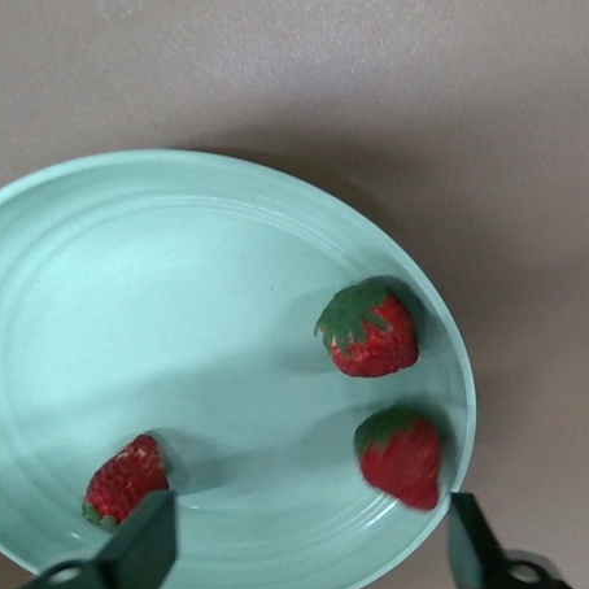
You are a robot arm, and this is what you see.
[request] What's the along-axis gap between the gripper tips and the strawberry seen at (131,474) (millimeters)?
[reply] roughly 28 mm
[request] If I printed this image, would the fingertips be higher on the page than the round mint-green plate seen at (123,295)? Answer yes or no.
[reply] no
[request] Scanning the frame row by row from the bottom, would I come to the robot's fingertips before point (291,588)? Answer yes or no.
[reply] no
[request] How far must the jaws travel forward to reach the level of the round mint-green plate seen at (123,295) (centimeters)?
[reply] roughly 2.1 cm
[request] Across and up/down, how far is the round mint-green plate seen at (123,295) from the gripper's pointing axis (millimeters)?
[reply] left 69 mm, then up 68 mm
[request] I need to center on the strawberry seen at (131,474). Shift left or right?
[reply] left
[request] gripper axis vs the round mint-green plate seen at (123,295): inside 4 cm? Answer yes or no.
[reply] no
